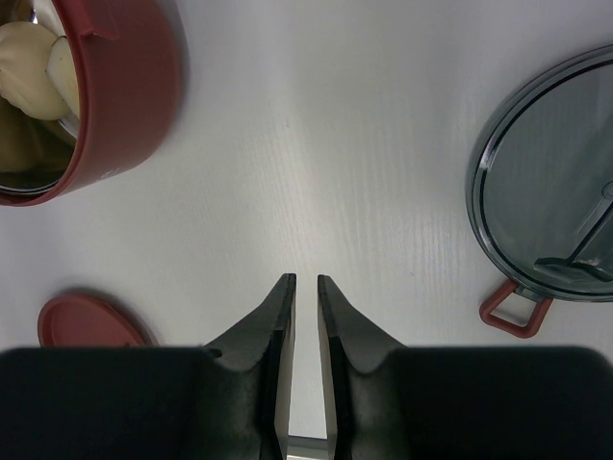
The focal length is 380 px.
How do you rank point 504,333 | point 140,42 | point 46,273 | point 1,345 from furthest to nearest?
1. point 1,345
2. point 46,273
3. point 504,333
4. point 140,42

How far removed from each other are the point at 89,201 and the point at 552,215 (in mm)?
339

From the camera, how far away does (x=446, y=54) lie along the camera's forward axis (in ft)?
0.684

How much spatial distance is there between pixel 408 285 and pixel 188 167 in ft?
0.594

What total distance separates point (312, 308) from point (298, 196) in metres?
0.091

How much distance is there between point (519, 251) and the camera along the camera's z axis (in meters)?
0.225

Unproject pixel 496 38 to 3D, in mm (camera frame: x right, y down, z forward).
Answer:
(102, -102, 200)

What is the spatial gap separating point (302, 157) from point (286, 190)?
0.086 ft

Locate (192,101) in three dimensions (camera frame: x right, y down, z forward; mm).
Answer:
(-78, -88, 258)

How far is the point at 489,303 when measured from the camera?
9.80 inches

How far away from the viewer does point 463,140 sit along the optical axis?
22.2cm

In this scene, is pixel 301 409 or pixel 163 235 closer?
pixel 163 235

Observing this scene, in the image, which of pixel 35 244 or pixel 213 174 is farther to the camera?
pixel 35 244

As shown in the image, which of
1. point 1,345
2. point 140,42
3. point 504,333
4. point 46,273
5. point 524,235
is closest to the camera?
point 140,42

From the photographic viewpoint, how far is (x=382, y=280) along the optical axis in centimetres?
27.0

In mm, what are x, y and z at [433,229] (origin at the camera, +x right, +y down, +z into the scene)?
(83, 0, 247)

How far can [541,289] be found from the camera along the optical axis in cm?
23.0

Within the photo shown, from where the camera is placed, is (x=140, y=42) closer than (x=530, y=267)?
Yes

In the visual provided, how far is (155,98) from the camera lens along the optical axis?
0.723 feet

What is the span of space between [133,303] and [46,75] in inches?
7.84

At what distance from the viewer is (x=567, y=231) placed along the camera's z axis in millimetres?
216

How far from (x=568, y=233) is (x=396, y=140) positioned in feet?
0.373

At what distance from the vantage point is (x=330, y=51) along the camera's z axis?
0.734 feet
